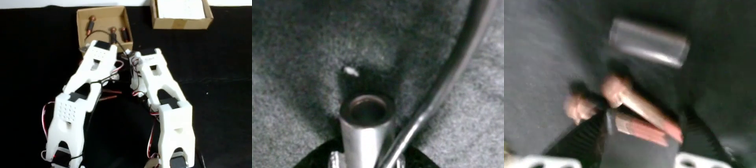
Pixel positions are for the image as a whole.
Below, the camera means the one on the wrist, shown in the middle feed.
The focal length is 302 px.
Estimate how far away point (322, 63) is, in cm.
12.2
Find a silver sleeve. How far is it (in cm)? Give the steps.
Location: (364, 138)
Edge pixels: (343, 143), (391, 141)
Apparent size = √((391 - 343)² + (143 - 141)²) = 48 px
Real size ≈ 1.8 cm
Distance from the camera = focal length · real size / apparent size = 302 · 1.8 / 48 = 11.3 cm
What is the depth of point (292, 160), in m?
0.17
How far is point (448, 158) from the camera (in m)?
0.13
